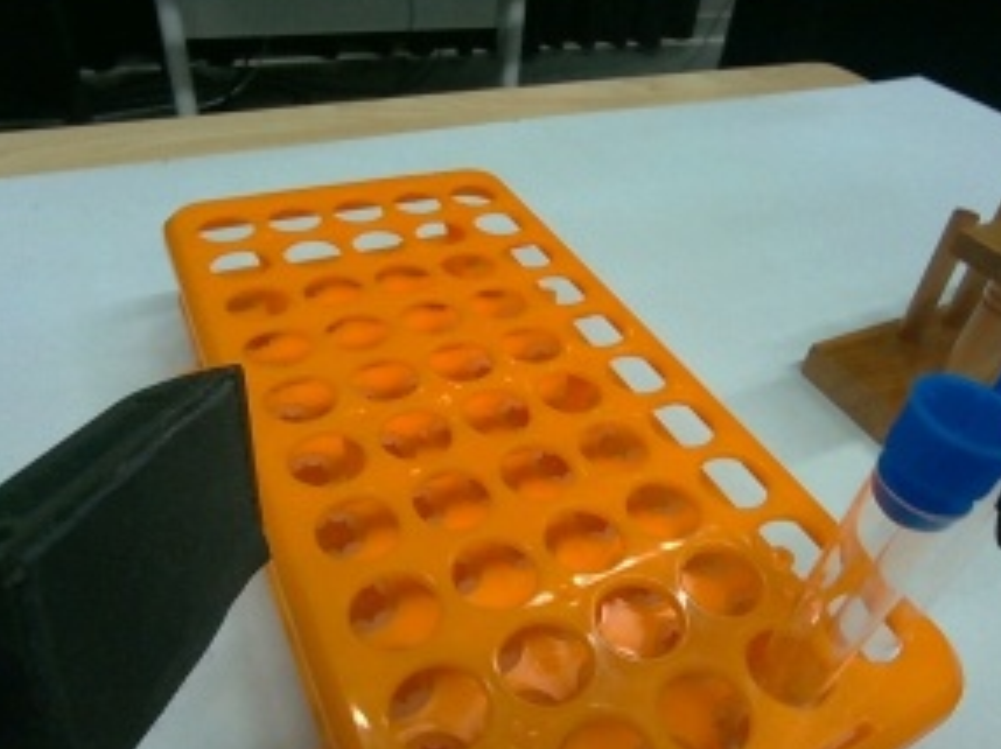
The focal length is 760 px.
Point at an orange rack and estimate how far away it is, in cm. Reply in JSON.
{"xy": [526, 502], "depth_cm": 17.8}
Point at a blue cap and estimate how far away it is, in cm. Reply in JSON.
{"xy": [950, 439], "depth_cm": 10.1}
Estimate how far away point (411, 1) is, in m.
1.71
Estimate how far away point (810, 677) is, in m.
0.15
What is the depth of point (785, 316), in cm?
34.2
